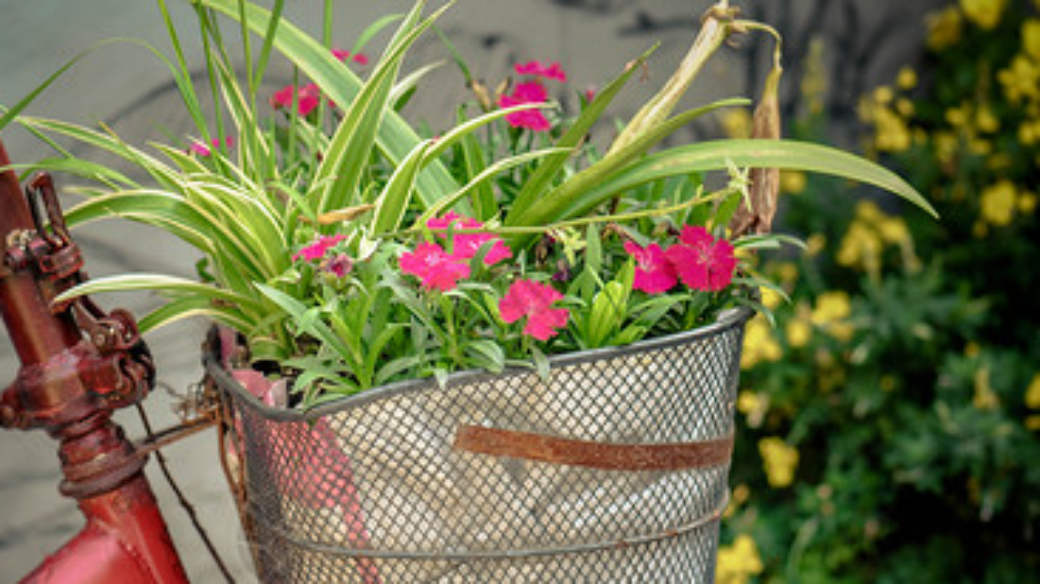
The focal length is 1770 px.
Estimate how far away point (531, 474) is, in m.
1.014
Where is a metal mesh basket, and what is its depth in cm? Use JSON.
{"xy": [500, 568], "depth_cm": 102.8}
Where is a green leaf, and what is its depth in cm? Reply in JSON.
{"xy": [709, 163], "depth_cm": 103.3}
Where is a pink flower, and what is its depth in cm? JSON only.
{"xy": [704, 259], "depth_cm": 101.1}
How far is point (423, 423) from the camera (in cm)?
100.0
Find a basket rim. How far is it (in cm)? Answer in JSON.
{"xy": [460, 375], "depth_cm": 99.1}
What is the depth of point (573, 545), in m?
1.021
